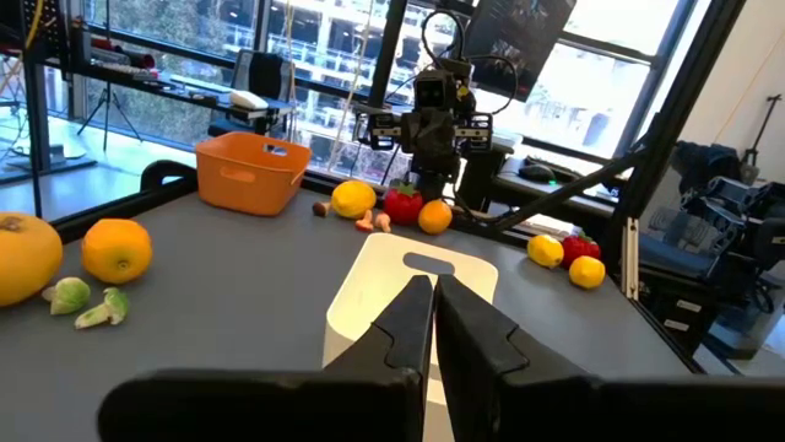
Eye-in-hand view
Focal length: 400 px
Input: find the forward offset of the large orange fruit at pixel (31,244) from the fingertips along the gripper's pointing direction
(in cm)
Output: That'd be 18.0cm.
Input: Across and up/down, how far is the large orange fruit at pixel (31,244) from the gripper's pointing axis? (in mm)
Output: Shift 290mm to the left and 61mm down.
